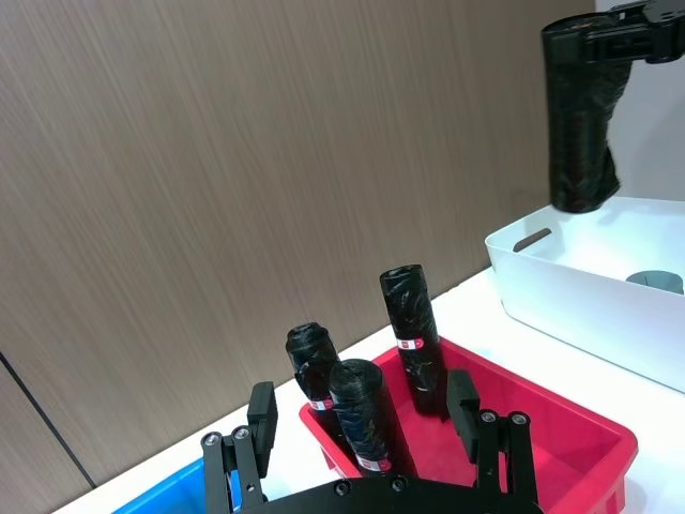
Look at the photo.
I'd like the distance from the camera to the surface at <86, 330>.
481 millimeters

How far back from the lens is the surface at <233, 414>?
576 millimeters

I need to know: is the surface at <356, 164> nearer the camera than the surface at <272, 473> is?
no

